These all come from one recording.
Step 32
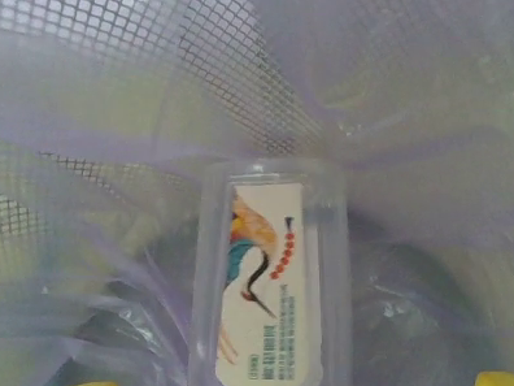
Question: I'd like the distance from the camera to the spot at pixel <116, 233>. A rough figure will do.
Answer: 0.29 metres

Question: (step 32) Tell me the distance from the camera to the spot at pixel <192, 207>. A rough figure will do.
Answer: 0.28 metres

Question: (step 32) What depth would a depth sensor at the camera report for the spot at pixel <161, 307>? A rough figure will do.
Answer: 0.27 metres

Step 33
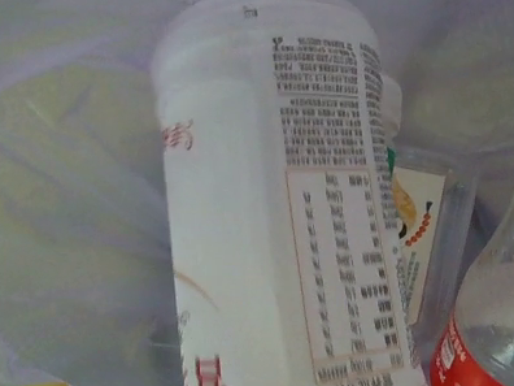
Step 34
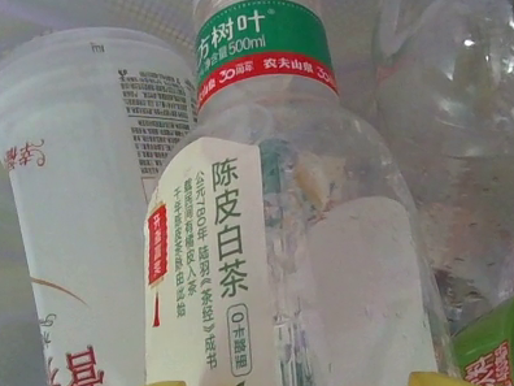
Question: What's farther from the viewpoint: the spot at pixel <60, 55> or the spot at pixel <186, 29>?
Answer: The spot at pixel <186, 29>

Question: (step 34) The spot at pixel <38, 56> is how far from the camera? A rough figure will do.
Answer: 0.15 metres

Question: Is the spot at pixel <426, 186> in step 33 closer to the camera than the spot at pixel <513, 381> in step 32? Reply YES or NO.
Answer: NO

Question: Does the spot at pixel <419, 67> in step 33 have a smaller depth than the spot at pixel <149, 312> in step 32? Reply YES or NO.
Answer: YES

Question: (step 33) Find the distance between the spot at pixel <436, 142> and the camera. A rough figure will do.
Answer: 0.23 metres

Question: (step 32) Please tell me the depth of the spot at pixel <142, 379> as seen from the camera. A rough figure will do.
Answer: 0.26 metres

